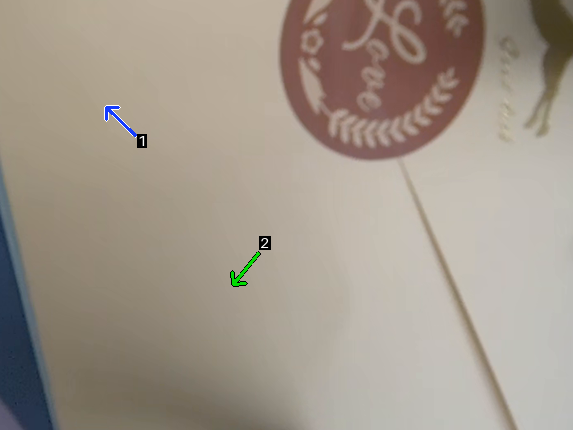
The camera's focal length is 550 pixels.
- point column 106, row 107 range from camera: 3 inches
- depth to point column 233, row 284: 4 inches
